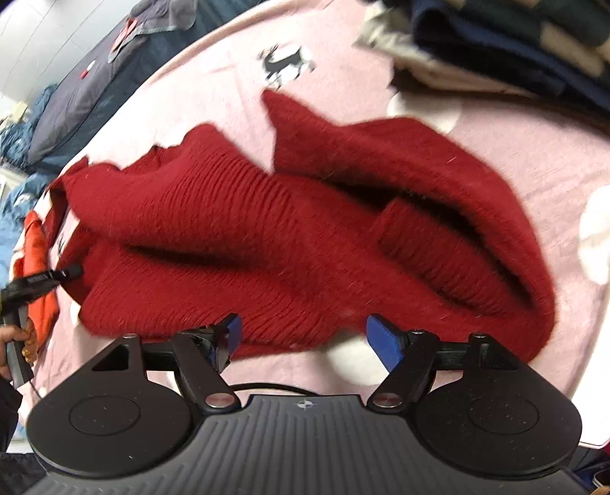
1. distance from pixel (514, 167) to pixel (466, 123)? Use centimetres.
5.2
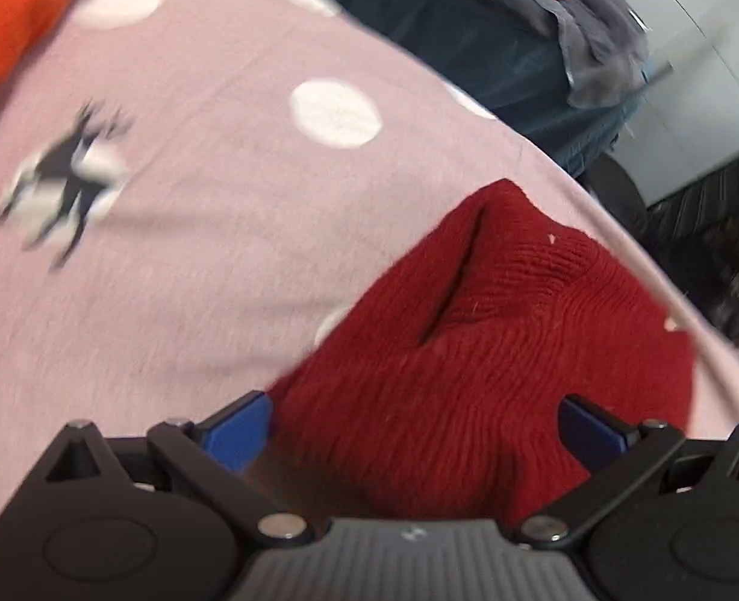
2. distance from pixel (303, 83) to pixel (425, 188)? Use centimetres.
10.8
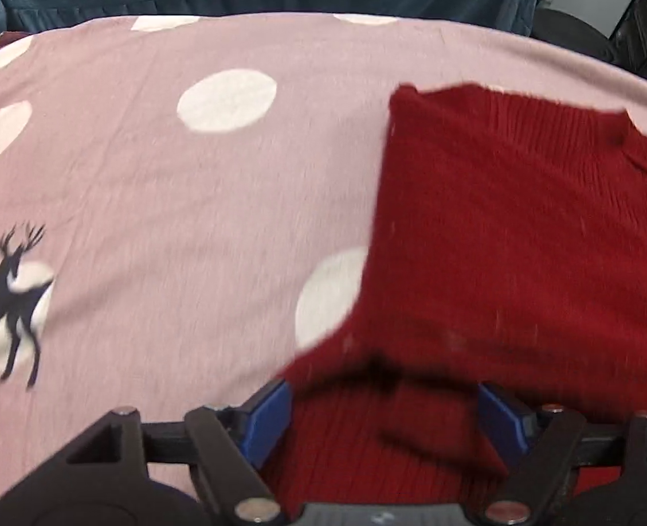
3. distance from pixel (67, 268) to pixel (420, 66)? Use centimetres.
27.3
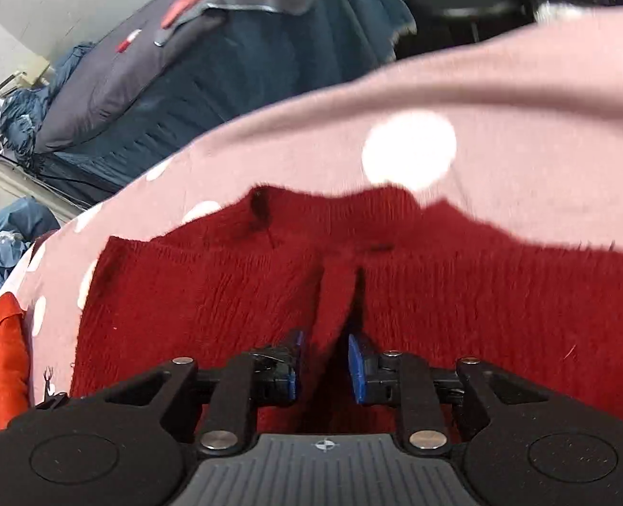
4. distance from pixel (59, 266) to pixel (374, 290)? Use centimetres.
54.5
